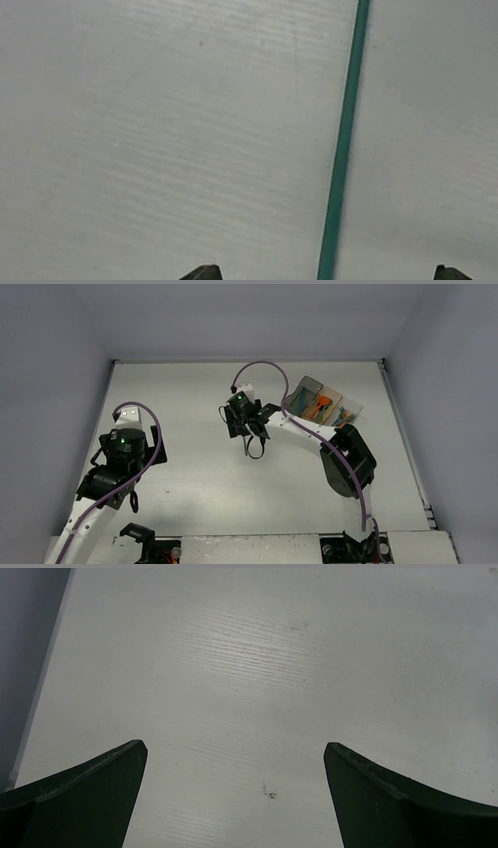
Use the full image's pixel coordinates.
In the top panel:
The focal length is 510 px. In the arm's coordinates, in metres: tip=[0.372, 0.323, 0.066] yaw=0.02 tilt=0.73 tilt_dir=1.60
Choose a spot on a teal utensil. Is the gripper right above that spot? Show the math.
Teal utensil: pixel (340, 146)
Going straight down, the gripper lands at: (329, 237)
Error right in the picture: about 0.006 m
Error up in the picture: about 0.038 m
Picture right, in the arm's axes = (cos(yaw), sin(yaw)) = (cos(0.02), sin(0.02)) = (1.000, 0.020)
Picture up, in the arm's axes = (-sin(yaw), cos(yaw)) = (-0.020, 1.000)
Move = error right * picture right + error up * picture up = 0.006 * (1.000, 0.020) + 0.038 * (-0.020, 1.000) = (0.005, 0.038) m
Goal = tip + move = (0.372, 0.323) + (0.005, 0.038) = (0.377, 0.361) m
Length of the move = sqrt(0.005^2 + 0.038^2) = 0.038 m
Lined up (within 0.02 m)? 0.038 >= 0.02, so no
